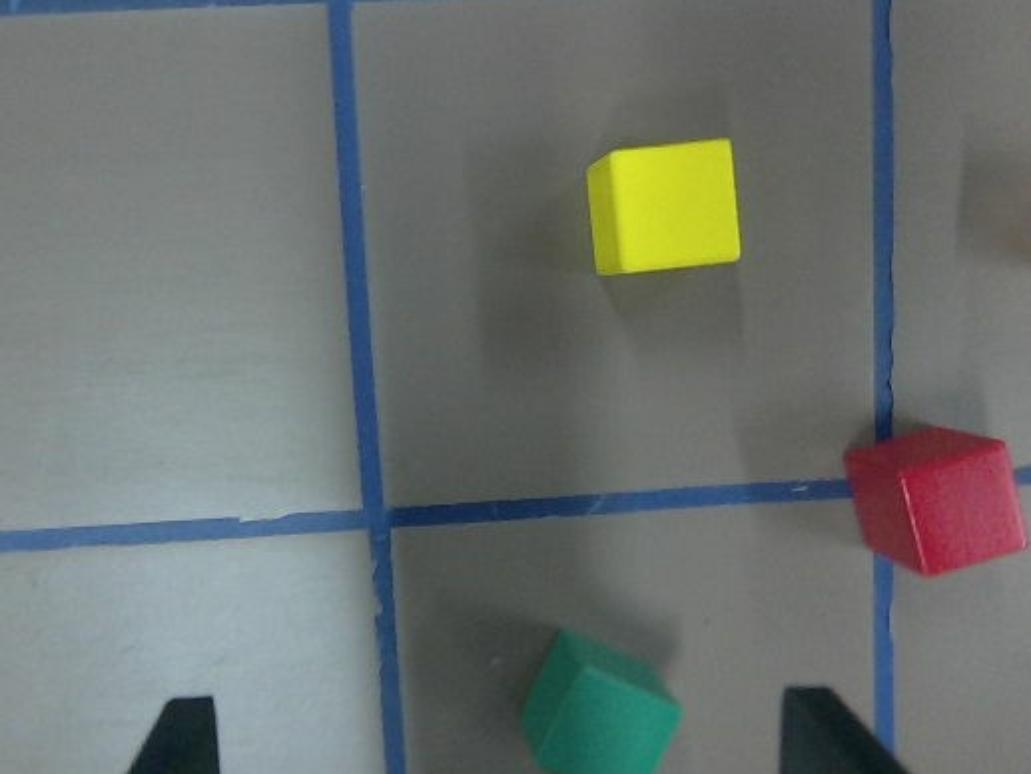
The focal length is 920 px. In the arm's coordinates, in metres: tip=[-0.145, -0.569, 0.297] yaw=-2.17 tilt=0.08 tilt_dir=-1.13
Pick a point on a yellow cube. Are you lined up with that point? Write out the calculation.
Yellow cube: at (665, 202)
Spot straight below the gripper: (428, 478)
Gap right in the picture ≈ 0.097 m
Gap up in the picture ≈ 0.118 m
Picture right, in the arm's axes = (cos(yaw), sin(yaw)) = (cos(-2.17), sin(-2.17)) = (-0.564, -0.826)
Picture up, in the arm's axes = (-sin(yaw), cos(yaw)) = (0.826, -0.564)
Move = gap right × picture right + gap up × picture up = 0.097 × (-0.564, -0.826) + 0.118 × (0.826, -0.564) = (0.043, -0.147) m
New position = tip + move = (-0.145, -0.569) + (0.043, -0.147) = (-0.102, -0.716) m
Length of the move = √(0.043² + (-0.147)²) = 0.153 m
Lined up (within 0.02 m)? 0.153 ≥ 0.02, so no
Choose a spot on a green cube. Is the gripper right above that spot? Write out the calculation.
Green cube: at (599, 717)
Spot straight below the gripper: (428, 478)
Gap right in the picture ≈ 0.069 m
Gap up in the picture ≈ -0.098 m
Picture right, in the arm's axes = (cos(yaw), sin(yaw)) = (cos(-2.17), sin(-2.17)) = (-0.564, -0.826)
Picture up, in the arm's axes = (-sin(yaw), cos(yaw)) = (0.826, -0.564)
Move = gap right × picture right + gap up × picture up = 0.069 × (-0.564, -0.826) + (-0.098) × (0.826, -0.564) = (-0.120, -0.002) m
New position = tip + move = (-0.145, -0.569) + (-0.120, -0.002) = (-0.265, -0.571) m
Length of the move = √((-0.120)² + (-0.002)²) = 0.120 m
Lined up (within 0.02 m)? 0.120 ≥ 0.02, so no
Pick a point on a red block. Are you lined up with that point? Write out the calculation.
Red block: at (936, 491)
Spot straight below the gripper: (428, 478)
Gap right in the picture ≈ 0.215 m
Gap up in the picture ≈ -0.005 m
Picture right, in the arm's axes = (cos(yaw), sin(yaw)) = (cos(-2.17), sin(-2.17)) = (-0.564, -0.826)
Picture up, in the arm's axes = (-sin(yaw), cos(yaw)) = (0.826, -0.564)
Move = gap right × picture right + gap up × picture up = 0.215 × (-0.564, -0.826) + (-0.005) × (0.826, -0.564) = (-0.125, -0.175) m
New position = tip + move = (-0.145, -0.569) + (-0.125, -0.175) = (-0.270, -0.744) m
Length of the move = √((-0.125)² + (-0.175)²) = 0.215 m
Lined up (within 0.02 m)? 0.215 ≥ 0.02, so no
